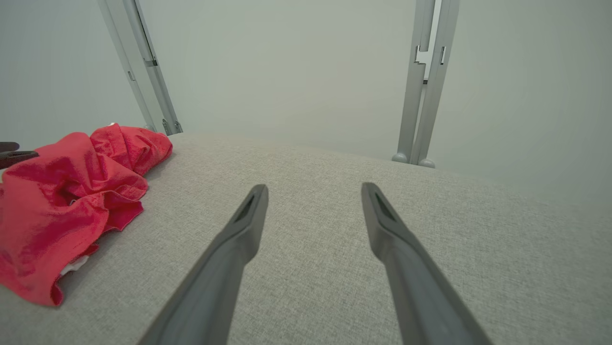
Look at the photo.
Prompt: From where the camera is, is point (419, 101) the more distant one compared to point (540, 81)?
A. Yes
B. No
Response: A.

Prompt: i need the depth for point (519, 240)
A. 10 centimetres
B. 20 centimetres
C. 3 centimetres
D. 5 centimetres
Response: B.

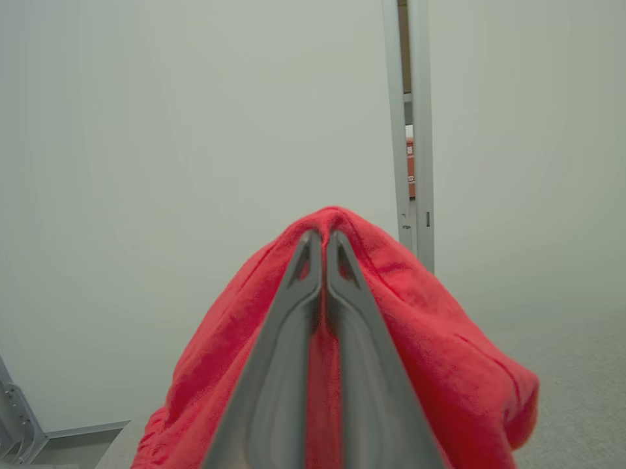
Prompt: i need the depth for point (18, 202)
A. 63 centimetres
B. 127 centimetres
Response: A.

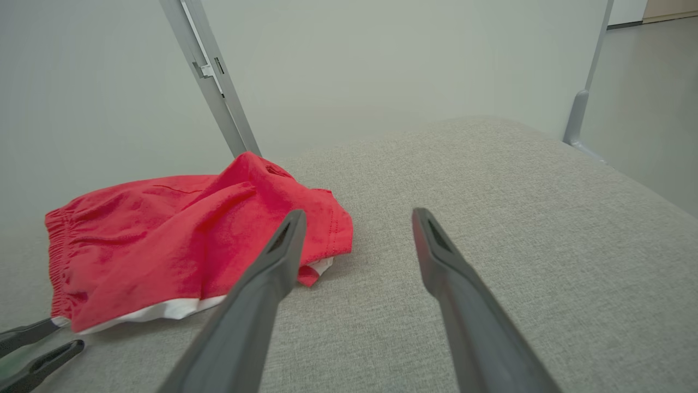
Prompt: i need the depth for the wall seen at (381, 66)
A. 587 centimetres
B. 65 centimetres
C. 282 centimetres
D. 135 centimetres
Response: B.

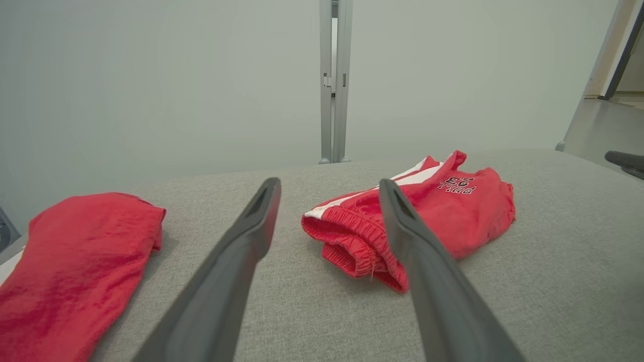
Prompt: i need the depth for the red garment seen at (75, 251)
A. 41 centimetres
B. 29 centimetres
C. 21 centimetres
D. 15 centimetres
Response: C.

